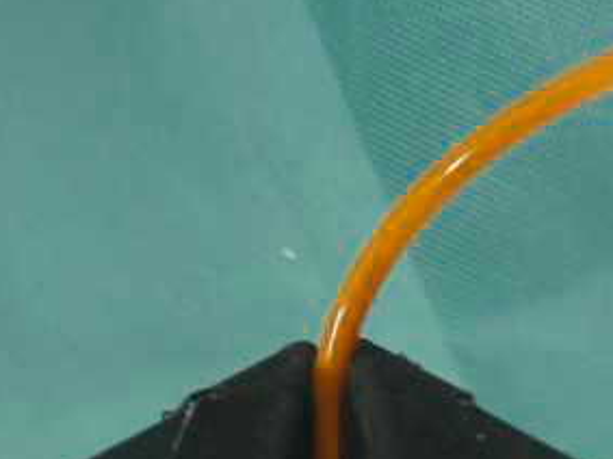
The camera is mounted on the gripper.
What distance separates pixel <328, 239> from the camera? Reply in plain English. It's 290 millimetres away.
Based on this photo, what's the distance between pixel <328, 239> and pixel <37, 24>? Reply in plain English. About 75 millimetres.
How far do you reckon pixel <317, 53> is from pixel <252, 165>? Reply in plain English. I'd say 27 millimetres.
